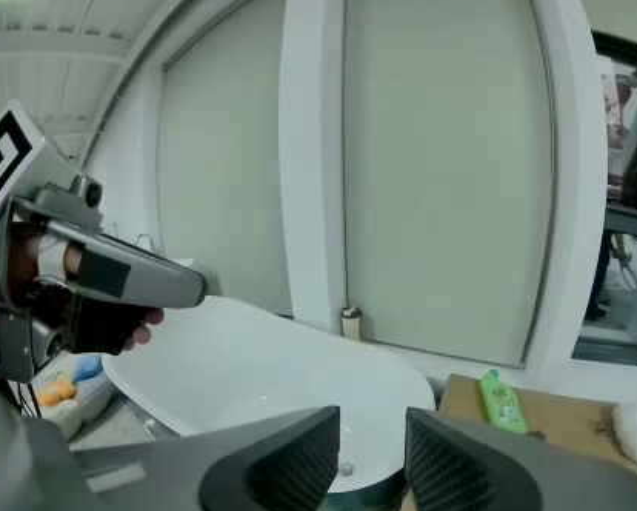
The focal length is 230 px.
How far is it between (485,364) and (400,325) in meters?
0.403

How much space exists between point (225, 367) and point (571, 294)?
1442 mm

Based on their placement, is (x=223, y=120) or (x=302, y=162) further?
(x=223, y=120)

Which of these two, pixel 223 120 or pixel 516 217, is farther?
pixel 223 120

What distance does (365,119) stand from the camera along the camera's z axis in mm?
903

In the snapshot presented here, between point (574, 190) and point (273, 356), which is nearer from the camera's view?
point (574, 190)

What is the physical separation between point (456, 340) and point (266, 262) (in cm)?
102.7

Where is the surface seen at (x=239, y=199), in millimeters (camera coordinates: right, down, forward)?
(-449, -320, 1347)

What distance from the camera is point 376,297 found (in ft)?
3.206

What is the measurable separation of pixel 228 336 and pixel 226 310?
132 mm

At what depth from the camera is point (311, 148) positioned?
2.920 ft

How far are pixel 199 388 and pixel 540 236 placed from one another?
160.3 cm

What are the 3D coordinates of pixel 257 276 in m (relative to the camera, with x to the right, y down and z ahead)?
(-0.351, 0.113, 1.360)

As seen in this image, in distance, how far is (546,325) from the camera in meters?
0.498

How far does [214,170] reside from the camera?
1446 millimetres

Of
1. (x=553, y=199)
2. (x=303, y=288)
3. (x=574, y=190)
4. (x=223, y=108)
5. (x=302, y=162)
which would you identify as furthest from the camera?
(x=223, y=108)

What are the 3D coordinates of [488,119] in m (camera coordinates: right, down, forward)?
(0.560, -0.518, 0.646)

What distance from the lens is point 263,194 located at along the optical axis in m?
1.236

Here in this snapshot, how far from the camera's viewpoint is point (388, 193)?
0.888 m

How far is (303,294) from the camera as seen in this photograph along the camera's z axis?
1020 mm

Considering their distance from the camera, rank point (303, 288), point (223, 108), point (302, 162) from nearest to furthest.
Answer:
point (302, 162) < point (303, 288) < point (223, 108)

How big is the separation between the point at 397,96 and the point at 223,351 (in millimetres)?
1365

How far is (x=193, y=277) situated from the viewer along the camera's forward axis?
0.469ft
